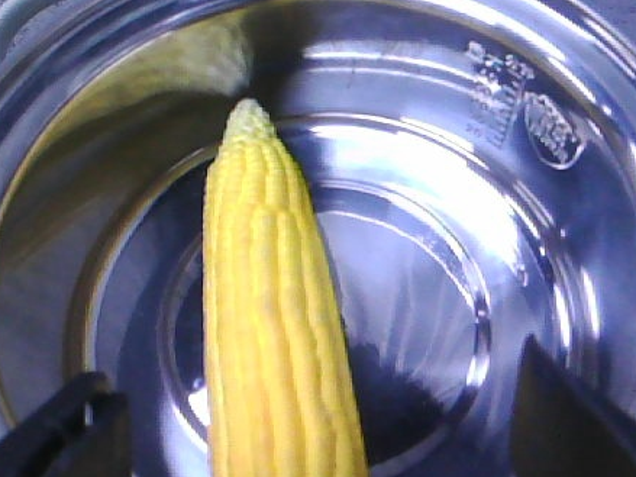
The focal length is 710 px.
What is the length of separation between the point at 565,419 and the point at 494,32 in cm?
17.8

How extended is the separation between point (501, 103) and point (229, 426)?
0.148m

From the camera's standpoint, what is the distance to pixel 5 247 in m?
0.224

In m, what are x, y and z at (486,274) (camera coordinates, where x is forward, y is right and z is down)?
(0.278, 0.065, 0.014)

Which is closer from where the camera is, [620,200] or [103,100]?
[620,200]

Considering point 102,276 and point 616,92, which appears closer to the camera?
point 616,92

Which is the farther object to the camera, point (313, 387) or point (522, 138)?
point (522, 138)

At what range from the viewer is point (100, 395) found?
10.4 cm

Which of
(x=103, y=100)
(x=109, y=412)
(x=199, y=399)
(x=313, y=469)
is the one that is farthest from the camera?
(x=199, y=399)

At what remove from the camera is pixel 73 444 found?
0.094 meters

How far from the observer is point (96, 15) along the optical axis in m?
0.244

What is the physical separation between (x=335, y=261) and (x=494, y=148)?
0.252ft

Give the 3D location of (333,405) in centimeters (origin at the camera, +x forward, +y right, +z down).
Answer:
(22.0, 0.5, 5.1)

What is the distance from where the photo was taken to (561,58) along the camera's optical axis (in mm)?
234

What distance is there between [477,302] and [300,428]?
0.327ft

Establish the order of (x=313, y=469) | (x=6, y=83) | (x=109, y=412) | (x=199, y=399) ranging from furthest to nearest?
(x=199, y=399) → (x=6, y=83) → (x=313, y=469) → (x=109, y=412)

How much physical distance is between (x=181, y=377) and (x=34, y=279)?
7.1 cm

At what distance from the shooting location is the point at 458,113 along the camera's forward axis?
27.6 centimetres

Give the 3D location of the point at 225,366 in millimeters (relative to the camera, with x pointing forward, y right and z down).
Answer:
(230, -30, 41)

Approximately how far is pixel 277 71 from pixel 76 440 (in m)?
0.206

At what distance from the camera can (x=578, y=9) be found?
23.5 centimetres

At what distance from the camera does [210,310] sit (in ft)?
0.802

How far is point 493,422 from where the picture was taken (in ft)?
0.836
